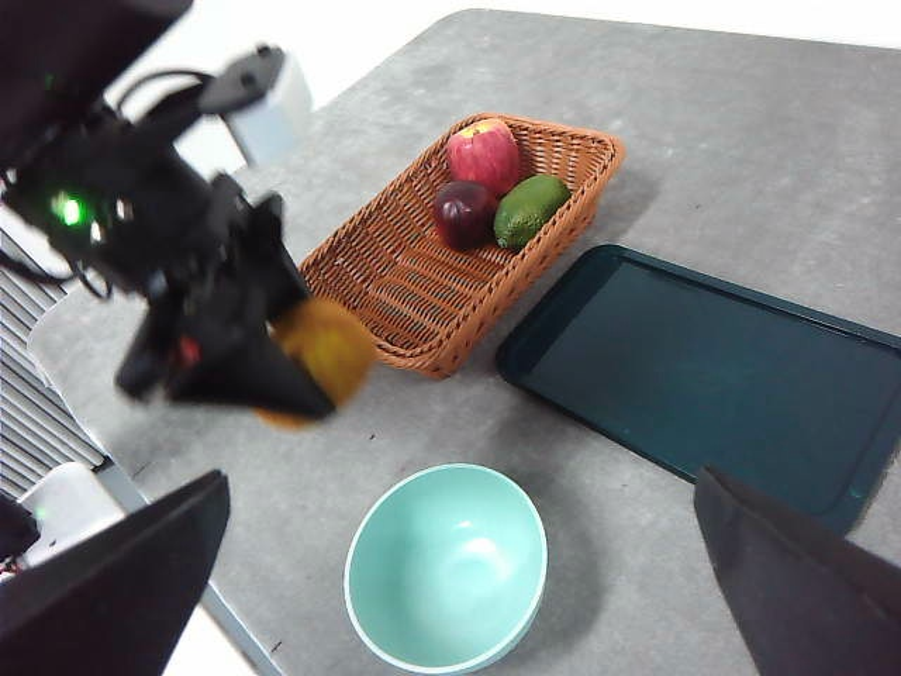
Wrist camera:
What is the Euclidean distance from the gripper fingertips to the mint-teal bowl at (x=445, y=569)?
31.3 cm
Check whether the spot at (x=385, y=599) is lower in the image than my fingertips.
yes
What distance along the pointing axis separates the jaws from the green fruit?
44.2 cm
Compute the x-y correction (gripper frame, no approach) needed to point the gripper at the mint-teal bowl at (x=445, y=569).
1.1 cm left / 21.8 cm down
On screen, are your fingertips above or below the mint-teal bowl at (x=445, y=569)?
above
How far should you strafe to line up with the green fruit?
5.8 cm right
